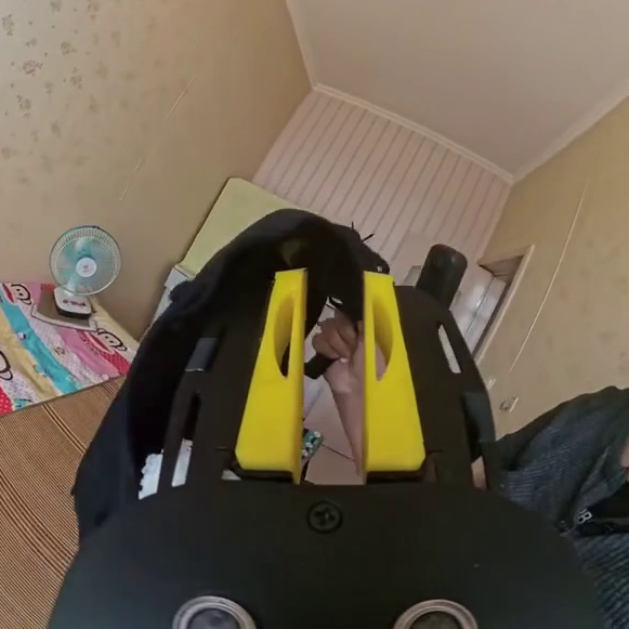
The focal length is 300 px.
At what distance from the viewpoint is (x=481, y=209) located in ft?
8.719

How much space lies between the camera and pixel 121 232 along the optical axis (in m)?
1.716

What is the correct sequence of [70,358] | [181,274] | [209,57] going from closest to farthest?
[70,358] → [209,57] → [181,274]

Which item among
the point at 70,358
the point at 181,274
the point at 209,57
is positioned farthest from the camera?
the point at 181,274

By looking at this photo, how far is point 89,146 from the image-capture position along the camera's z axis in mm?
1161

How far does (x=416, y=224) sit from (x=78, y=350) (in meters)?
2.795

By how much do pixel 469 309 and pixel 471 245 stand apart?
0.637m

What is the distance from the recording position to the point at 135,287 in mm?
2136

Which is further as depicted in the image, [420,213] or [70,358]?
[420,213]

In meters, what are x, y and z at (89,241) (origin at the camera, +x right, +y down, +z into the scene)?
(-1.071, -0.307, 1.194)

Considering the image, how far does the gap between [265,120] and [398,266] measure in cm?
188.7

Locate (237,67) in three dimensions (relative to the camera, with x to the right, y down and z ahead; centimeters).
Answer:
(-60.4, -175.9, 171.5)

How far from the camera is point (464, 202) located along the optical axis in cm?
267.6

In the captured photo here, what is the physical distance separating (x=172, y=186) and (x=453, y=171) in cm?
260.6

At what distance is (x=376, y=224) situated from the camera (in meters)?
2.784

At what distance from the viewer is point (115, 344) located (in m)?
1.322

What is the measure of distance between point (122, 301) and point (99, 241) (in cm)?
95.9

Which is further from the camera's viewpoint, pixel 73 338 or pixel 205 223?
pixel 205 223

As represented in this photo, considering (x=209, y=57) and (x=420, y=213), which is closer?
(x=209, y=57)

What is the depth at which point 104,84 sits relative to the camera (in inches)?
39.68

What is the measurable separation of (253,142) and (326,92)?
3.492 feet

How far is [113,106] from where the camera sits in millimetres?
1136

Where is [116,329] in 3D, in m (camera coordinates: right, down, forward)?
(-1.044, 0.103, 1.430)
